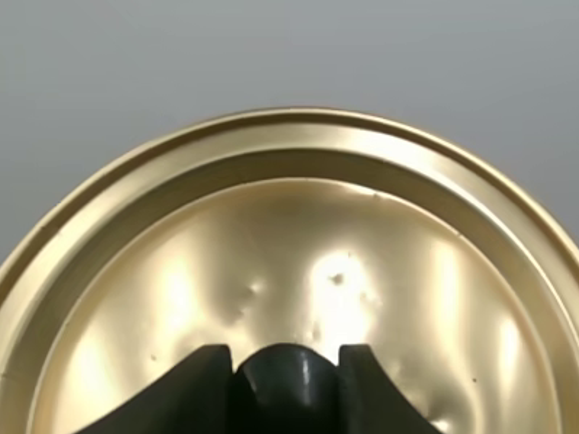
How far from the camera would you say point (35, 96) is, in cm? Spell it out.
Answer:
forty centimetres
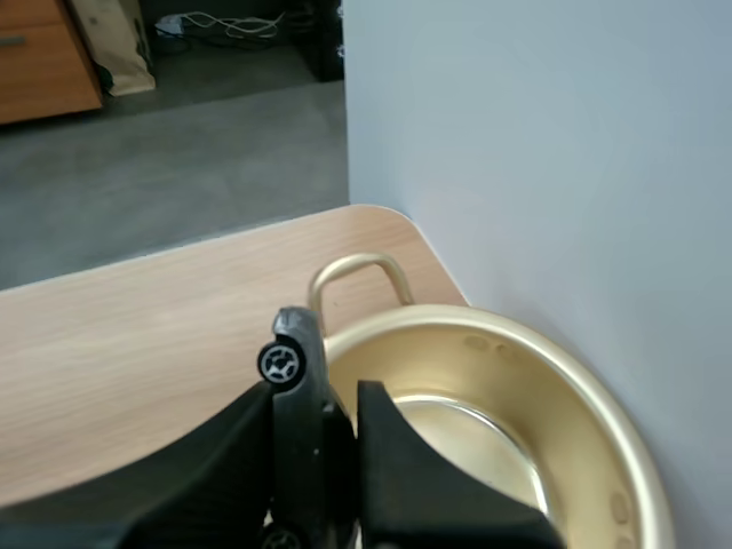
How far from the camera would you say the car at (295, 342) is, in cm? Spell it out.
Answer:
ten centimetres
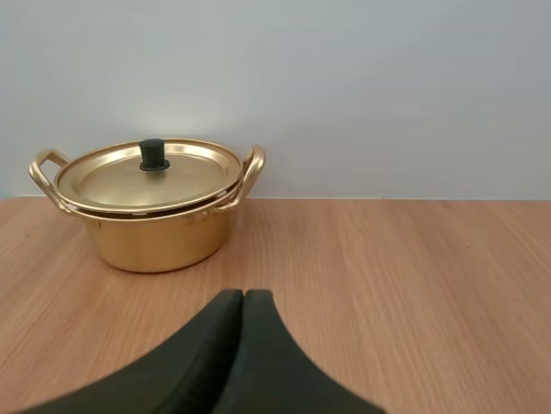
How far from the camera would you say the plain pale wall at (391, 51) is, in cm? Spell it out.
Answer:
forty-two centimetres
